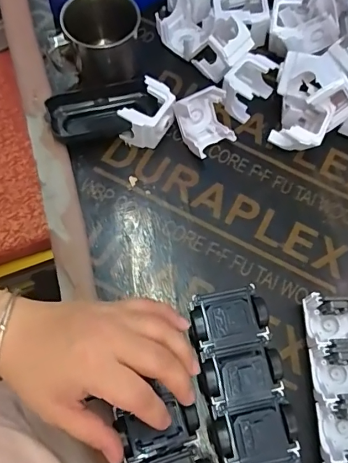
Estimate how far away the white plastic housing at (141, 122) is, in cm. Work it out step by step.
Endpoints: (168, 87), (125, 142)
True span ≈ 7.1 cm
Apparent span = √((168 − 125)² + (142 − 87)²) = 70 px
Focal length ≈ 430 px
Distance from the camera = focal length × true span ÷ apparent span = 430 × 7.1 ÷ 70 = 43.6 cm
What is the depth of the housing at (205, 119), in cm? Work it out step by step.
Endpoints: (184, 97), (204, 158)
True span ≈ 6.5 cm
Apparent span = √((204 − 184)² + (158 − 97)²) = 64 px
Distance from the camera = focal length × true span ÷ apparent span = 430 × 6.5 ÷ 64 = 43.7 cm
